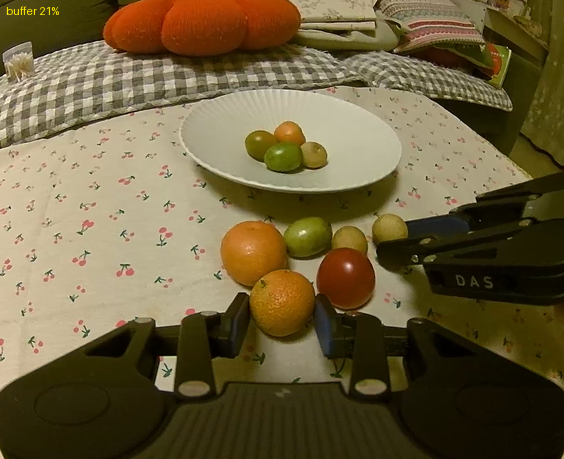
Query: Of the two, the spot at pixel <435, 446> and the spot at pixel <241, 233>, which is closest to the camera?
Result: The spot at pixel <435, 446>
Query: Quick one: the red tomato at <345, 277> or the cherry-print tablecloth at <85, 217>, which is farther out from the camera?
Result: The cherry-print tablecloth
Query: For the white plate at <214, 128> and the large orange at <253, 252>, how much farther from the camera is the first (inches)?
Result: 4 inches
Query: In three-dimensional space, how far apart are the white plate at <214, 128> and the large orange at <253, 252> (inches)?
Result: 7 inches
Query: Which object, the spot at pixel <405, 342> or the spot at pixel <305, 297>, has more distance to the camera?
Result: The spot at pixel <305, 297>
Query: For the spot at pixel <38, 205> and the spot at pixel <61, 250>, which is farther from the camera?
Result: The spot at pixel <38, 205>
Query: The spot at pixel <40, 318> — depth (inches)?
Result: 6 inches
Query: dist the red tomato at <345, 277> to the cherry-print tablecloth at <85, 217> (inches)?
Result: 9 inches
